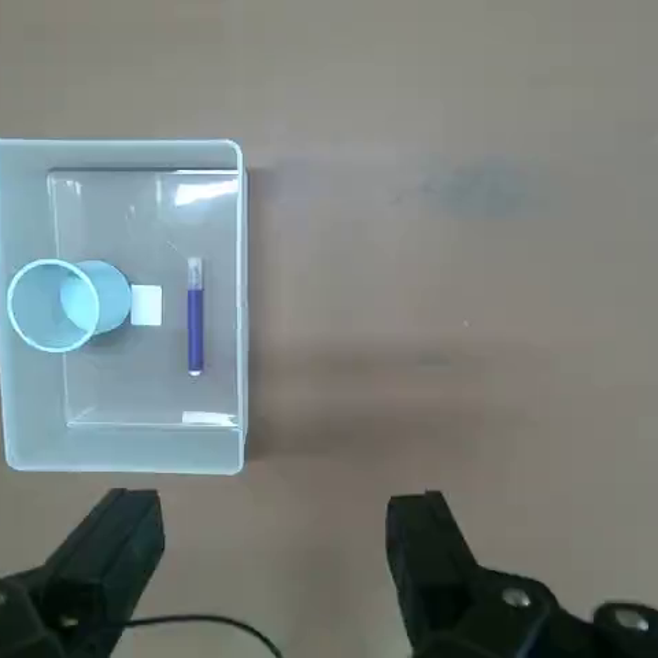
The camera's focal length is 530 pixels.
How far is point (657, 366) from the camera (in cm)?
60.9
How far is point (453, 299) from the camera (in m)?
0.599
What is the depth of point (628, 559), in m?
0.648
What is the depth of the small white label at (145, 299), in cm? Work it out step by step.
Physical span ~ 4.5 cm
Edge pixels: (145, 285), (145, 325)
Span in pixels = 325 - 285 = 40 px
Distance = focal length * physical span / span in pixels = 530 * 4.5 / 40 = 59.6 cm
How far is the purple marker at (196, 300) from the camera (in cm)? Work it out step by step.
Physical span ~ 13.1 cm
Edge pixels: (196, 258), (196, 374)
Span in pixels = 374 - 258 = 116 px
Distance = focal length * physical span / span in pixels = 530 * 13.1 / 116 = 59.9 cm
